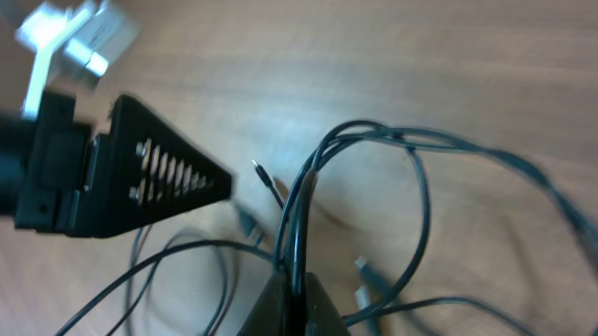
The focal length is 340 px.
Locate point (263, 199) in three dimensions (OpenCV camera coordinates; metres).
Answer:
(-0.031, 0.027, 0.297)

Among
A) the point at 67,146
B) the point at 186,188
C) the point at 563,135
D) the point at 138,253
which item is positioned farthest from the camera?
the point at 138,253

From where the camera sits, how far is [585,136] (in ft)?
0.664

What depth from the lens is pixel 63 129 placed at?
14.7cm

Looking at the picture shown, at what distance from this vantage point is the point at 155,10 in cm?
53.1

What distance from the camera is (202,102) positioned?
1.270 feet

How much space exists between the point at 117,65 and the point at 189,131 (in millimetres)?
251

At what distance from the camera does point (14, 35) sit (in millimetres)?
605

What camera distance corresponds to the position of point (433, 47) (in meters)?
0.272

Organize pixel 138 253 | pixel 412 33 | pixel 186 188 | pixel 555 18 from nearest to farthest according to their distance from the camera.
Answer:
pixel 186 188 < pixel 555 18 < pixel 412 33 < pixel 138 253

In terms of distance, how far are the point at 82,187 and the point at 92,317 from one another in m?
0.272

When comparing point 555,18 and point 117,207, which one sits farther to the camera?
point 555,18

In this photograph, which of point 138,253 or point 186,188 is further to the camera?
point 138,253

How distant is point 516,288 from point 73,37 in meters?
0.281

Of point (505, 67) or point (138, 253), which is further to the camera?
point (138, 253)

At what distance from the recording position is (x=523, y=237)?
199mm

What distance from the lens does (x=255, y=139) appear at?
0.327 meters

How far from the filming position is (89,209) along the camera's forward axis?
14.0cm

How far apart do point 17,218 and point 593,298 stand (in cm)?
27.6

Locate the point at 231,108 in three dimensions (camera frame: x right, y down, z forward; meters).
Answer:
(-0.072, -0.064, 0.360)

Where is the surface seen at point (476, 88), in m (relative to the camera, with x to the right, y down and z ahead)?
(0.129, -0.057, 0.244)

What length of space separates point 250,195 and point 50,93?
7.15 inches

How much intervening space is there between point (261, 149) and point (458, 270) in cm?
19.1
